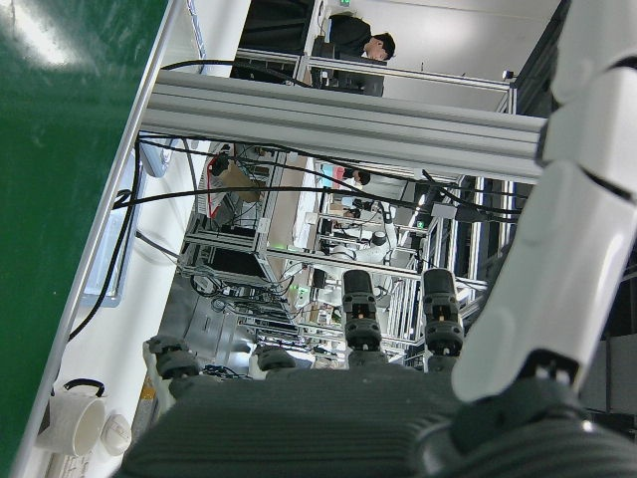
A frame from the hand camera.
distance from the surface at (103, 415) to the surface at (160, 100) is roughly 529 mm
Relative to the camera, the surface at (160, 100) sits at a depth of 480 mm.
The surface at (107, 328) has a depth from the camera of 876 mm.
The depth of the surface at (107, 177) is 295 mm.
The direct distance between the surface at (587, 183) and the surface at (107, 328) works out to 910 mm.
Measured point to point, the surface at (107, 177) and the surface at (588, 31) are 271 mm apart.
